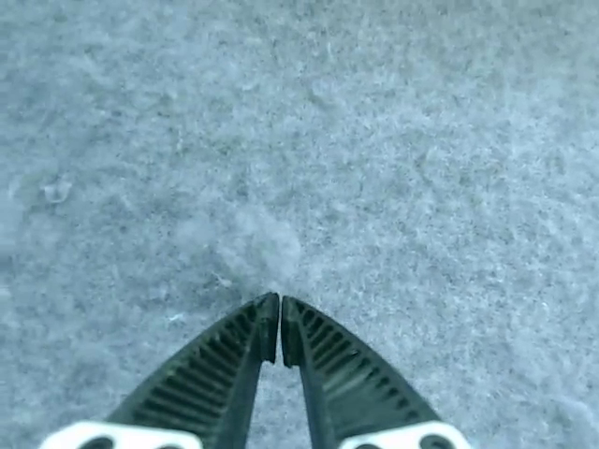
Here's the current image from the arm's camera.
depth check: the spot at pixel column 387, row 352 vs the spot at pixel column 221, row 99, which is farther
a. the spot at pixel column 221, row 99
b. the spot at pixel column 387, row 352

a. the spot at pixel column 221, row 99

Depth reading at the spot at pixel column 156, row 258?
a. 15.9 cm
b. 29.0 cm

a. 15.9 cm

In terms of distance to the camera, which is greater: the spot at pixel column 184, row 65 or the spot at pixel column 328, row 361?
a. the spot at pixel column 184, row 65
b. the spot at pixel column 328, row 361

a. the spot at pixel column 184, row 65

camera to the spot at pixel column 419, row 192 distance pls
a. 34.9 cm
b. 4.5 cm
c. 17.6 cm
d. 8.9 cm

c. 17.6 cm

